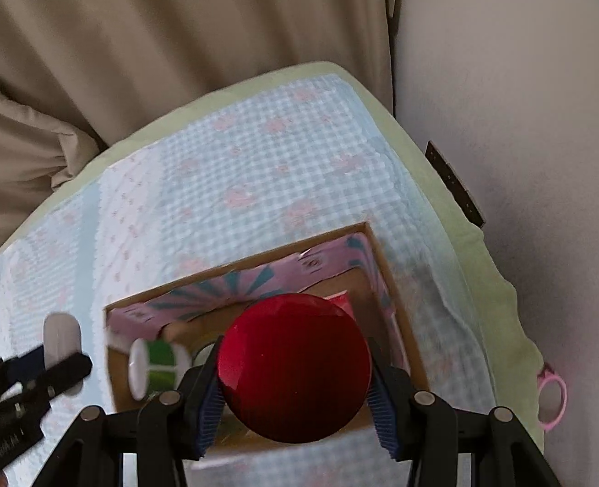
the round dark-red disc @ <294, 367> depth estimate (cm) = 7
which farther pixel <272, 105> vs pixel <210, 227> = pixel <272, 105>
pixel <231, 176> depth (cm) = 43
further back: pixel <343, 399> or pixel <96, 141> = pixel <96, 141>
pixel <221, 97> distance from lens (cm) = 55
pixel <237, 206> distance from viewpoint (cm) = 40
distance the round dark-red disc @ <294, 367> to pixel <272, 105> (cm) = 51
